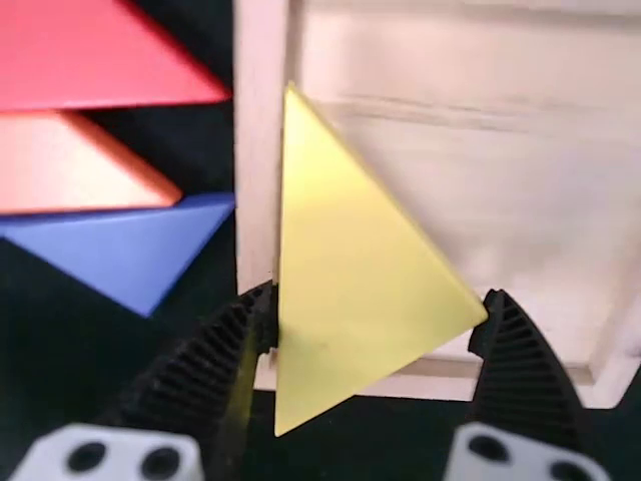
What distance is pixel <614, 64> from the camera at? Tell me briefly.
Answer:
The z-distance from the camera to pixel <614, 64> is 10.7 centimetres.
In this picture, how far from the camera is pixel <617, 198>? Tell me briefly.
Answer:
The camera depth at pixel <617, 198> is 12.2 centimetres.
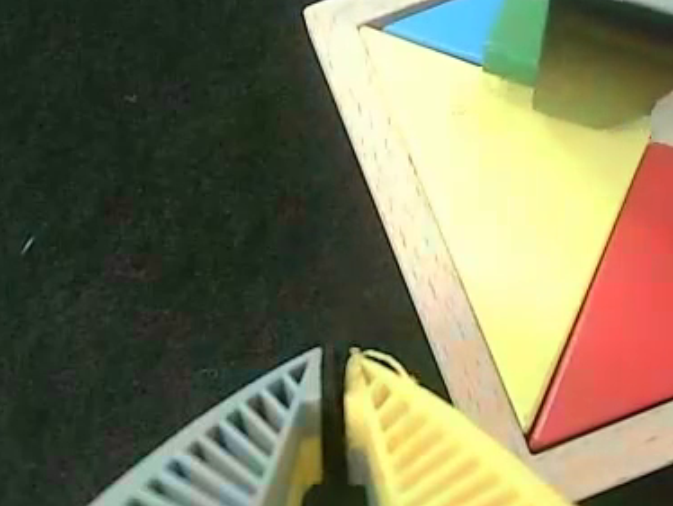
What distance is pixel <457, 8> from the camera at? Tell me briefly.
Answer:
The z-distance from the camera to pixel <457, 8> is 19.2 centimetres.
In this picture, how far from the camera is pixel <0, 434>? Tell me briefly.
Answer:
The camera depth at pixel <0, 434> is 17.0 centimetres.
